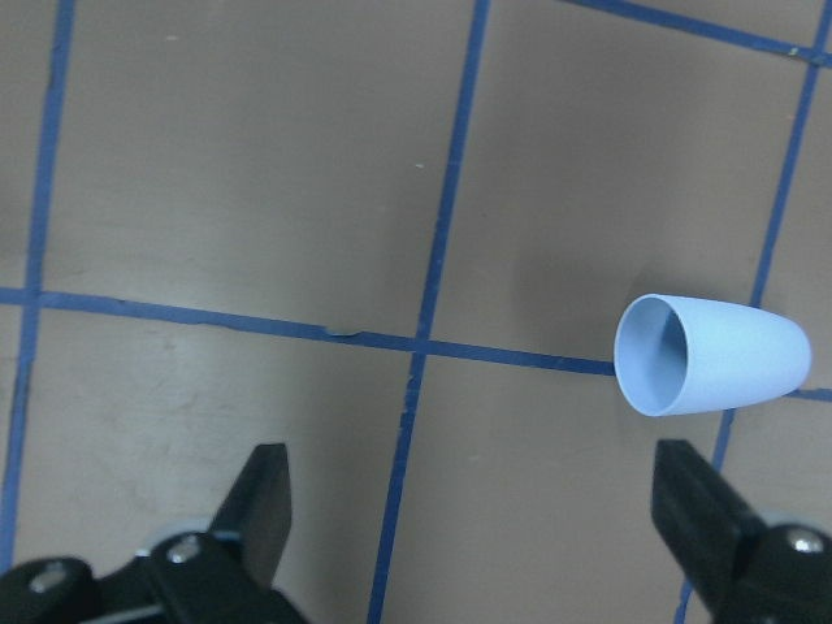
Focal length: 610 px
How far to go forward till I'm level with the cup near <692, 356>? Report lengths in millimetres. No need to be exact. roughly 190mm
Looking at the image, how far left or right of the fingertips is the cup near <692, 356>? Report lengths in millimetres. No need to be exact. right: 136mm
